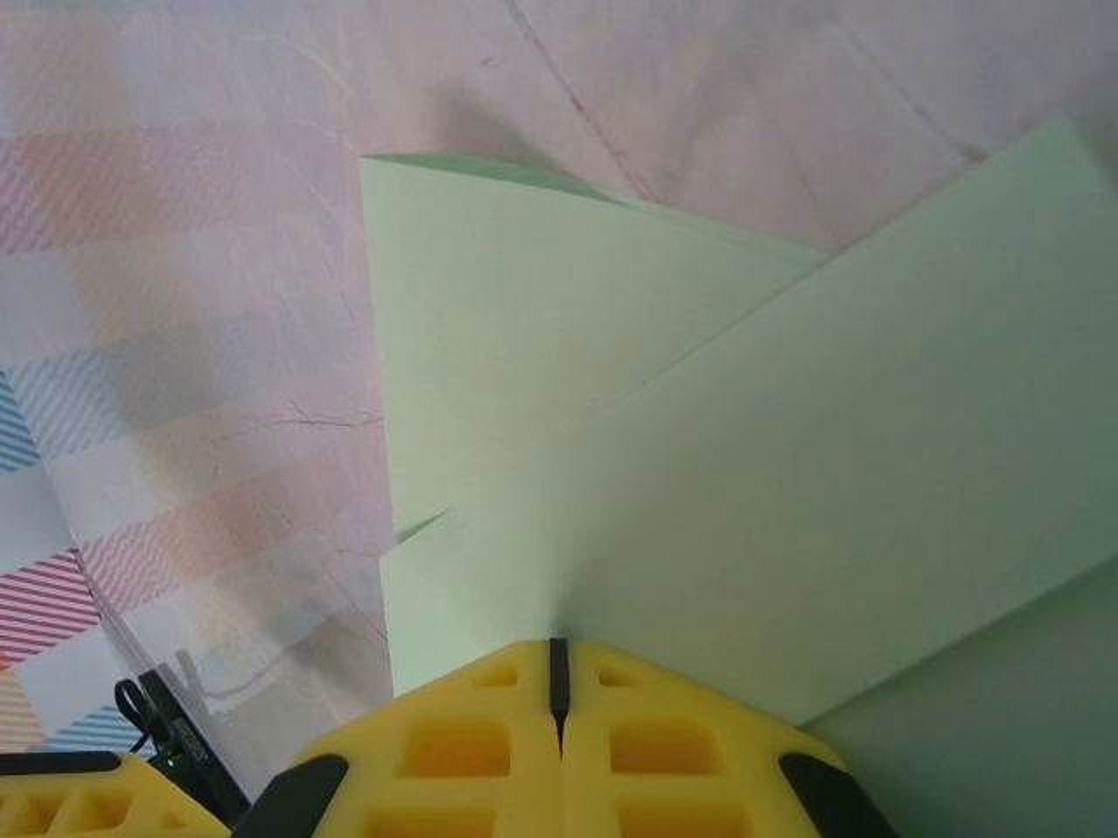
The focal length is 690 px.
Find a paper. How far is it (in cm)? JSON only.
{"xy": [879, 467], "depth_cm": 5.4}
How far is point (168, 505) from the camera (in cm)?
25.3
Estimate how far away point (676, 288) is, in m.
0.062
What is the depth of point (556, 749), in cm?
6.4
